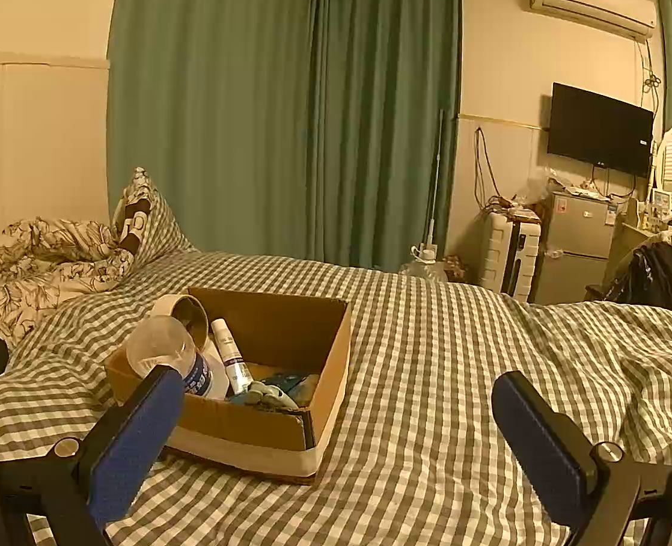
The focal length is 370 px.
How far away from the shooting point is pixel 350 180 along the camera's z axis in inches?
91.16

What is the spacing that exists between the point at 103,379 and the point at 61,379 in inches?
2.34

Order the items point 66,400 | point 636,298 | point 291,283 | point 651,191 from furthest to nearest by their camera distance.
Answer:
point 651,191 → point 636,298 → point 291,283 → point 66,400

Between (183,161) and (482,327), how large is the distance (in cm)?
110.4

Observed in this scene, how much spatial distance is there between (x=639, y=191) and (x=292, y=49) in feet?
7.485

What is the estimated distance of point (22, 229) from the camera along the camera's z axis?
54.3cm

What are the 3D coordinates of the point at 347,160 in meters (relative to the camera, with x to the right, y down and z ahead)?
(0.074, -0.708, 2.275)

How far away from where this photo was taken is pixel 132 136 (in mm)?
925

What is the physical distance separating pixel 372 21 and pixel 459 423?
238.3 centimetres

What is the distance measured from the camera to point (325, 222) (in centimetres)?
244.9

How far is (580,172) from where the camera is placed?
1.810m

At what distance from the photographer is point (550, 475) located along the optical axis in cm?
6.9

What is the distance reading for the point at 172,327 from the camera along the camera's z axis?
0.304 meters

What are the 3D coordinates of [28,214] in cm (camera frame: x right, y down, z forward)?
(-67.1, -12.2, 59.5)

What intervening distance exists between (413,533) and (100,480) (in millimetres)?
279

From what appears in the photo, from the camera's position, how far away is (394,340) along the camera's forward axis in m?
0.525

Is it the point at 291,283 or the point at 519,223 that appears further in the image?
the point at 519,223

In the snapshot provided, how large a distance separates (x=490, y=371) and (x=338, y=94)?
2144mm

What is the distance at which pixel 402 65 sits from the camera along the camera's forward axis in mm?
1990

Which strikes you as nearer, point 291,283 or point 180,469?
point 180,469

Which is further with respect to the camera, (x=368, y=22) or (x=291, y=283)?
(x=368, y=22)

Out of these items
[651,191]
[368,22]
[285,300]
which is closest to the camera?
[285,300]

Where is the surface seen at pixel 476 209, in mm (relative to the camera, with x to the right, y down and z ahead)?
(851, -380, 2108)
